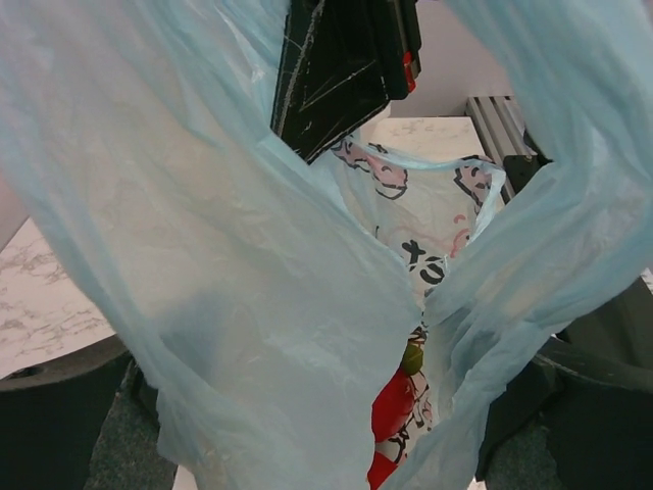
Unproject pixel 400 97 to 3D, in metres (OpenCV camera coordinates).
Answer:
(0.036, -0.079, 0.212)

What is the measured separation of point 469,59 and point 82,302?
0.735 metres

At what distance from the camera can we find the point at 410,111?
79.6 cm

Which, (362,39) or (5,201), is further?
(5,201)

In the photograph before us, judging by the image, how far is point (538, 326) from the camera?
7.9 centimetres

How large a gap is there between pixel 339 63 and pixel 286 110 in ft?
0.133

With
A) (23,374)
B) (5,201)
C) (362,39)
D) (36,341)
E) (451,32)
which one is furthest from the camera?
(451,32)

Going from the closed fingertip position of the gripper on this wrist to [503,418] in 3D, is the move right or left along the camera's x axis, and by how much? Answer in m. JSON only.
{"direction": "right", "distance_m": 0.041}

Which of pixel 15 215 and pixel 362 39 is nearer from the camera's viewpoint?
pixel 362 39

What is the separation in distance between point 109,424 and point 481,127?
0.748 meters

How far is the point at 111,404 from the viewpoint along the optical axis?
7.5 cm

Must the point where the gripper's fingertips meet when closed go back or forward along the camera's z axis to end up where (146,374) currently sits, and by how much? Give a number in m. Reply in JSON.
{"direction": "back", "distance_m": 0.062}

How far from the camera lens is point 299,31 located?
171 mm

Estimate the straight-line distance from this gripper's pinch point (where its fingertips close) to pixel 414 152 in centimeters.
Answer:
56.2

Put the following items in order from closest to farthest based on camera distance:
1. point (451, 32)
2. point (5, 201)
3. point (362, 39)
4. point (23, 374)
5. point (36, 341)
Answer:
point (23, 374), point (362, 39), point (36, 341), point (5, 201), point (451, 32)

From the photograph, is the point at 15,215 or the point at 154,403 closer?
the point at 154,403

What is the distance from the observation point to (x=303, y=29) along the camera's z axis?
171mm

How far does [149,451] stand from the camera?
0.300ft

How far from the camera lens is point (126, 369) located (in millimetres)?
81

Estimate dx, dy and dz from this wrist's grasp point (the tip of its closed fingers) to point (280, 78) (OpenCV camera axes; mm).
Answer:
(-21, -93, 26)

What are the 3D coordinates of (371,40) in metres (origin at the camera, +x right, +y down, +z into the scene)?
(0.019, -0.099, 0.191)

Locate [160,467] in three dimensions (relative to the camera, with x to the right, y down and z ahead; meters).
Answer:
(-0.043, 0.055, 0.098)

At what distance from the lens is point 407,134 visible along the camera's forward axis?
70.2 cm

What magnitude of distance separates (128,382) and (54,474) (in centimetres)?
1.9

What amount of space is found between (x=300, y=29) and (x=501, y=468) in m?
0.174

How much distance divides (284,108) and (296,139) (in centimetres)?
1.5

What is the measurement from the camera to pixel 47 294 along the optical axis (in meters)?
0.492
